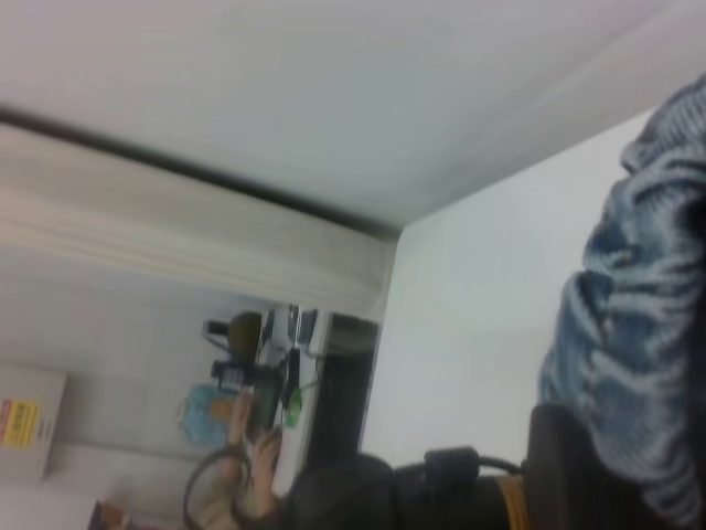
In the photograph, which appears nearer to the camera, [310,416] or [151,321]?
[310,416]

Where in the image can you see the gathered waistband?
(640, 320)

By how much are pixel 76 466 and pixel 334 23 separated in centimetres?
340.8

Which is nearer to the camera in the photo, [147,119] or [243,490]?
[147,119]

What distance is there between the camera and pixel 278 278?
1161 millimetres

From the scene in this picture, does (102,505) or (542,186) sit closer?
(542,186)

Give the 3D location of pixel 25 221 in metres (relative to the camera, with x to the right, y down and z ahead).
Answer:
(-0.496, -0.077, 1.046)

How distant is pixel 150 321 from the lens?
11.760 ft

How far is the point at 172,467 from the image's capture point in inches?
138.43

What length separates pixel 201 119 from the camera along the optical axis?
909mm

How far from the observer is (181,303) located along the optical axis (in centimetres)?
360.9

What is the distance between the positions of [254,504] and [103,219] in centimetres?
143.8

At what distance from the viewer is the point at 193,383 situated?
3578 mm

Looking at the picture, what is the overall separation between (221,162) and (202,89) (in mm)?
249

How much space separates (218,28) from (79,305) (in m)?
3.199

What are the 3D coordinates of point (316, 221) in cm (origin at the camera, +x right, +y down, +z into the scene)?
(-5.5, -8.8, 119.0)

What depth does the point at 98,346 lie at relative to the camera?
11.645ft

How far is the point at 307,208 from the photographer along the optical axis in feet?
3.880
